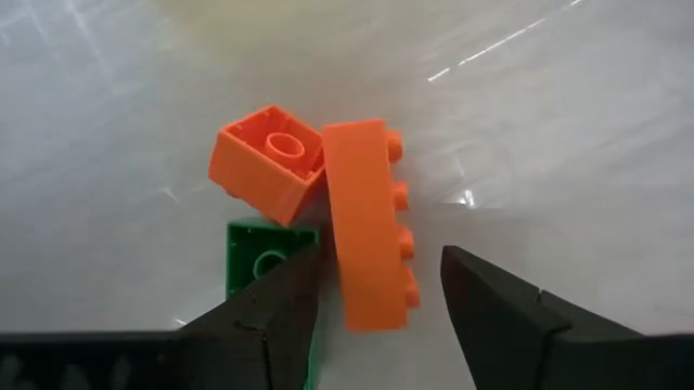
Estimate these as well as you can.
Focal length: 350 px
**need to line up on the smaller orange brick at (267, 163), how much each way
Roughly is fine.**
Left by 3 cm, then up by 3 cm

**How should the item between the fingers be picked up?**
Grip it gently by its long sides.

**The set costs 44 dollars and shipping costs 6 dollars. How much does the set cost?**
The set costs 44 dollars.

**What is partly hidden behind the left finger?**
It is a green plastic toy brick.

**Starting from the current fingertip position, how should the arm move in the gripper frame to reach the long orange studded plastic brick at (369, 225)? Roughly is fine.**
Left by 0 cm, then up by 1 cm, then back by 0 cm

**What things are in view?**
Two orange toy bricks, a green toy brick and two black gripper fingers are on or above a shiny grey surface.

